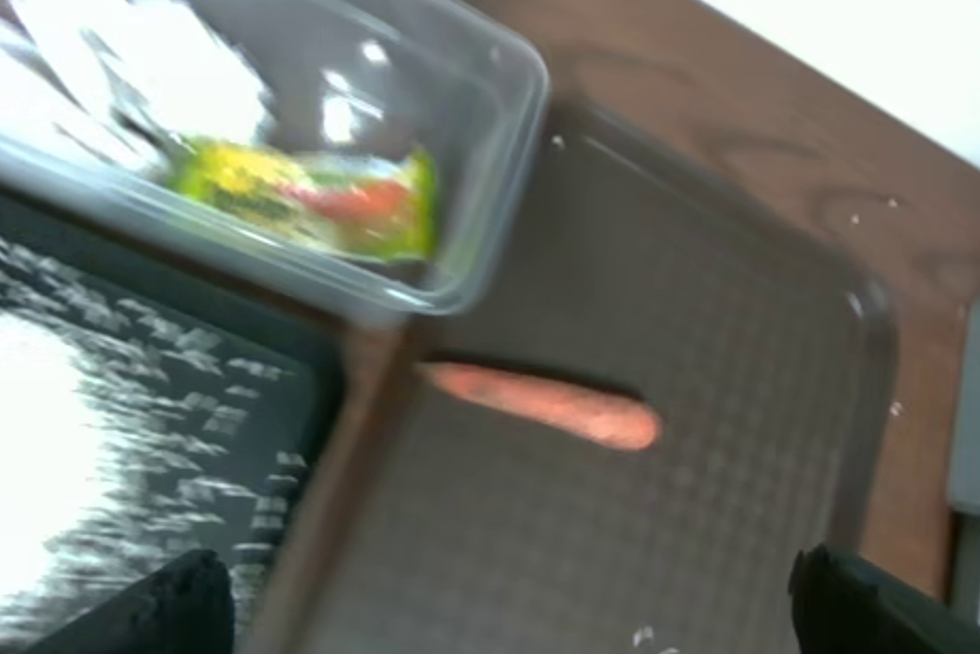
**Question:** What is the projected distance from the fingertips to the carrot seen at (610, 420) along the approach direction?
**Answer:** 25 cm

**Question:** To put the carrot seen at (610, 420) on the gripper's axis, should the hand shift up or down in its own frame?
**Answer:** down

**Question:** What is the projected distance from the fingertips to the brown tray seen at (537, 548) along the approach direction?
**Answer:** 21 cm

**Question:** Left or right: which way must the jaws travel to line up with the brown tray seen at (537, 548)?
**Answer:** right

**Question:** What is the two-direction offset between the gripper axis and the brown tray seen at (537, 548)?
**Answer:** right by 2 cm, down by 19 cm

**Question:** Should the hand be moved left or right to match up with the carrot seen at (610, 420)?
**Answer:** right

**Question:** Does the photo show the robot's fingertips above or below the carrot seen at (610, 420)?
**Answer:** below

